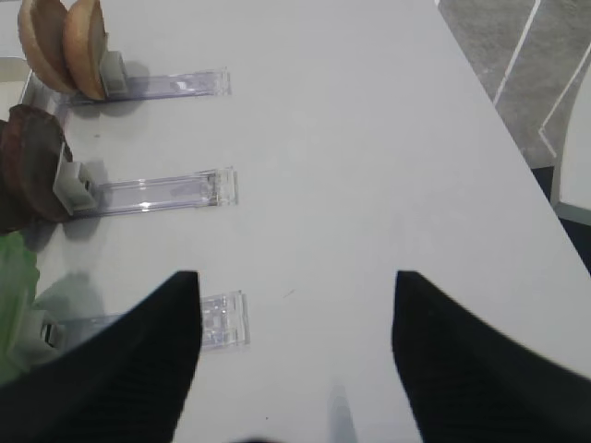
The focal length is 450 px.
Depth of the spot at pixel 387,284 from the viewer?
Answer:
13.9 in or so.
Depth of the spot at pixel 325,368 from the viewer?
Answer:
12.4 in or so.
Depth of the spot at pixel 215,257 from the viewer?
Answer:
14.4 in or so.
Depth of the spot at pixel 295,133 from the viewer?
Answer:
17.7 in or so.
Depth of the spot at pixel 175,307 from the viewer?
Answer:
3.9 in or so.
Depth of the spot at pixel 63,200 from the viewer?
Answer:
14.3 in or so.
